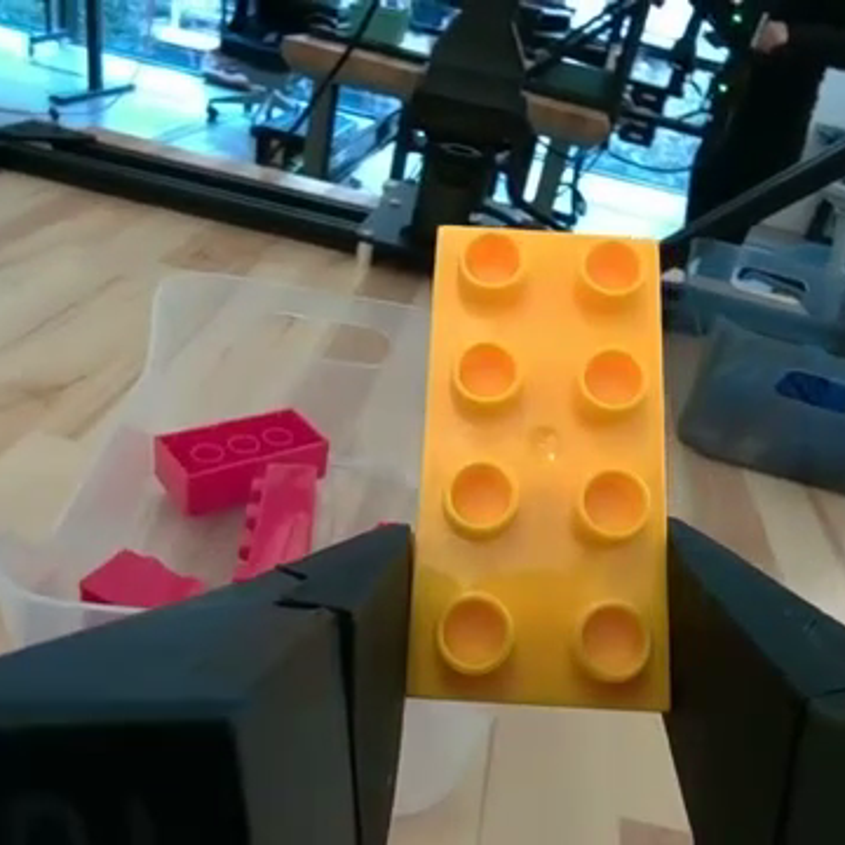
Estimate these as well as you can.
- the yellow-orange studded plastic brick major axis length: 6.2 centimeters
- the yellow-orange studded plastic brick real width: 3.1 centimeters
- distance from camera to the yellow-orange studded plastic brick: 9.3 centimeters
